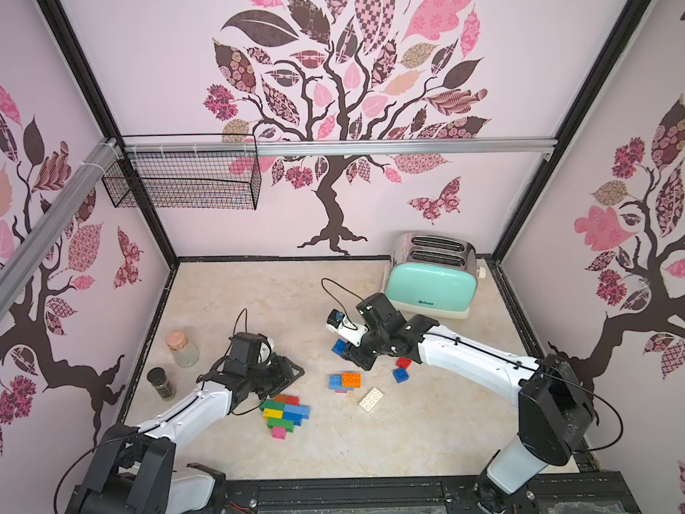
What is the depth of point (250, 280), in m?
1.18
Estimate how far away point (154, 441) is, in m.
0.44
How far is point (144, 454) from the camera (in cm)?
42.6
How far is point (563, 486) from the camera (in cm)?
78.4
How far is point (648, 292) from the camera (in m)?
0.71
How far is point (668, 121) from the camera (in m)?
0.67
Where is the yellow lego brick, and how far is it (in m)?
(267, 413), 0.853 m
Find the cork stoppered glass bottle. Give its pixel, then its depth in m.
(185, 352), 0.917 m
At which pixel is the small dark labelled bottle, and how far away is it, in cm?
(156, 376), 83.8 cm
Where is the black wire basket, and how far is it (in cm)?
(148, 172), 96.7 cm
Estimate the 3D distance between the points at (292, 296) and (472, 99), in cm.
74.6
